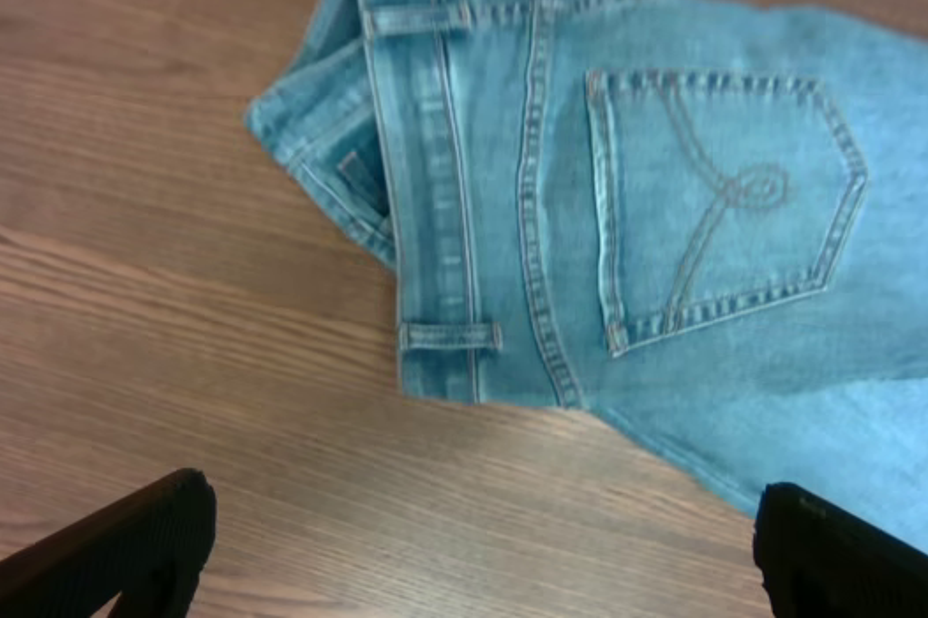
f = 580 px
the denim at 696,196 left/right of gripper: Right
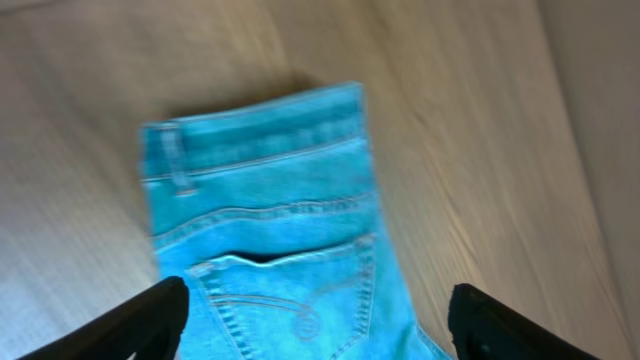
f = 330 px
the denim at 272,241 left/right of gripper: Left
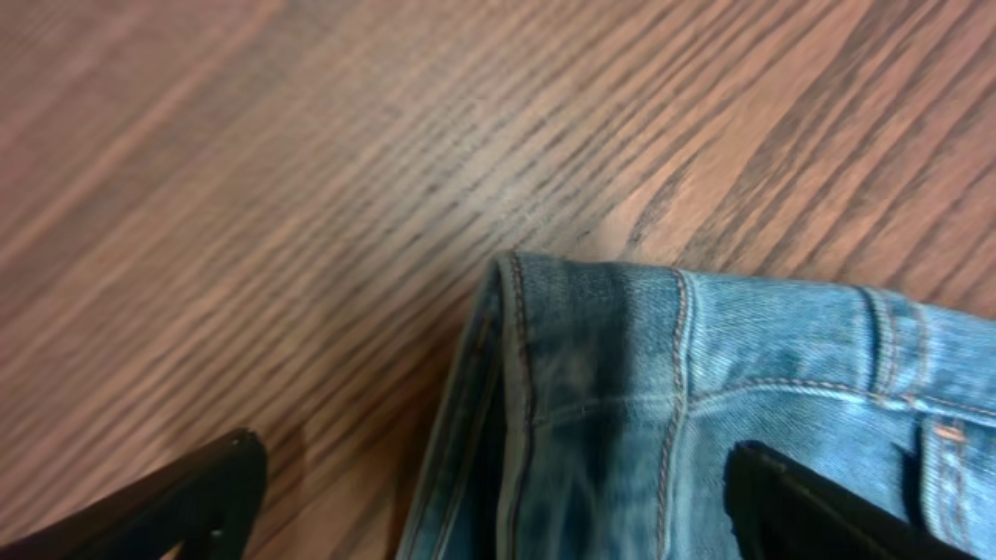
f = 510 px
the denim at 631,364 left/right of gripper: Right
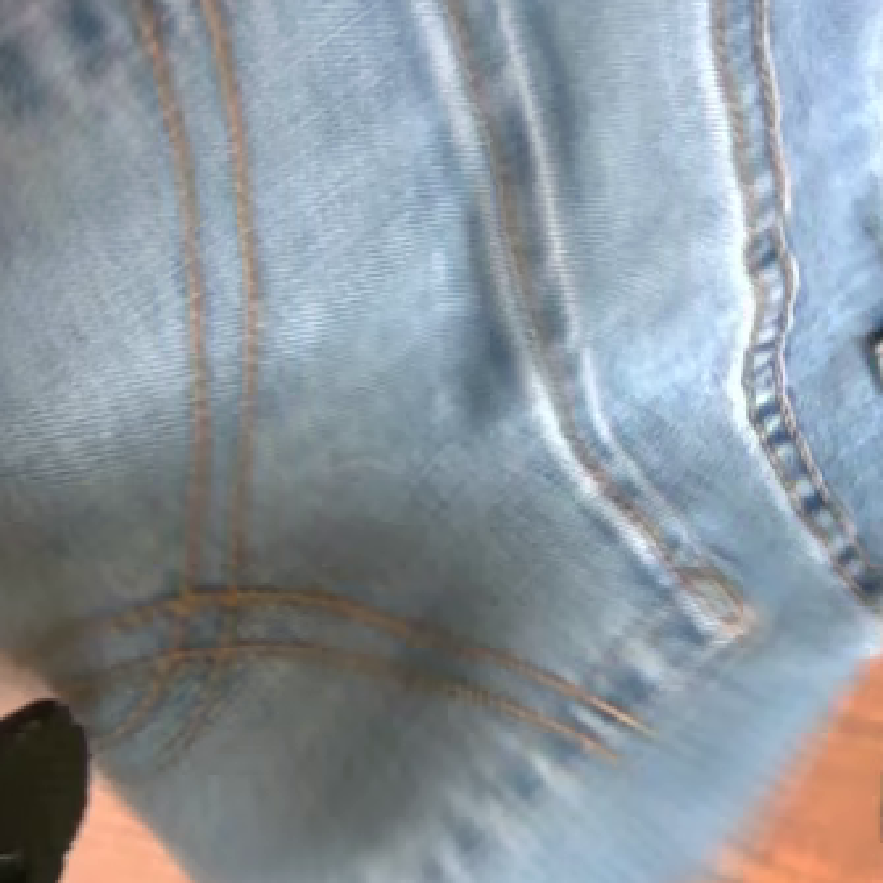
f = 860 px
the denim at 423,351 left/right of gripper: Left
